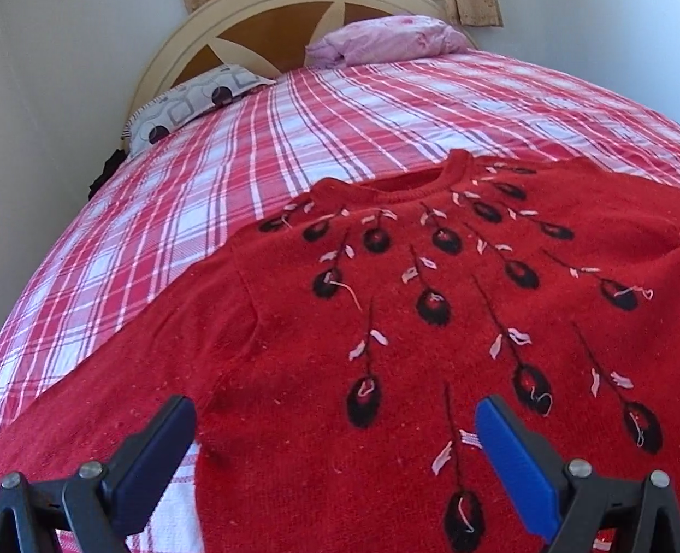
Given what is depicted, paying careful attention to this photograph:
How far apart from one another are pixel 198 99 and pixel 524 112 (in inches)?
42.42

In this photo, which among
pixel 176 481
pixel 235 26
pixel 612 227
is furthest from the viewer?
pixel 235 26

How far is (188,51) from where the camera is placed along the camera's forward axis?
1.220m

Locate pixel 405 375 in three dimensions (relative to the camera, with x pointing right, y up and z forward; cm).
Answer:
(3.4, -5.1, 16.5)

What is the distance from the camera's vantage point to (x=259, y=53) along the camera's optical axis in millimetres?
1308

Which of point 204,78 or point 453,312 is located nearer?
point 453,312

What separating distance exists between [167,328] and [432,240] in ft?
0.710

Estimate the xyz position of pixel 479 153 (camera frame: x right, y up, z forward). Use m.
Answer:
(0.158, 0.141, 0.338)

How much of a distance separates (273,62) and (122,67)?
80.7cm

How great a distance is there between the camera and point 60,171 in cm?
139.7

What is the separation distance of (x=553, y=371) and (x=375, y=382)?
0.094 m

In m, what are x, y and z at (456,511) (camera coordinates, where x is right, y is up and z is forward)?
(0.050, -0.097, 0.108)

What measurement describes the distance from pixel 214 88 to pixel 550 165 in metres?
1.174

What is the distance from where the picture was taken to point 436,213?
0.852ft

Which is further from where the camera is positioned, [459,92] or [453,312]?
[459,92]

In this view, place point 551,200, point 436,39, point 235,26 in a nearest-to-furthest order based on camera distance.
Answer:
point 551,200 < point 436,39 < point 235,26

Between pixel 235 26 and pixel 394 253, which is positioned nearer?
pixel 394 253

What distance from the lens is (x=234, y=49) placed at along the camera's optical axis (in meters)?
1.269

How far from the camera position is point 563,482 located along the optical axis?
55 millimetres

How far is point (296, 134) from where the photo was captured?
21.02 inches

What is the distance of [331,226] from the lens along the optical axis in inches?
10.71

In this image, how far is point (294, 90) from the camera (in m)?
0.918

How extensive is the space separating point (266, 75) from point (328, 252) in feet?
5.006
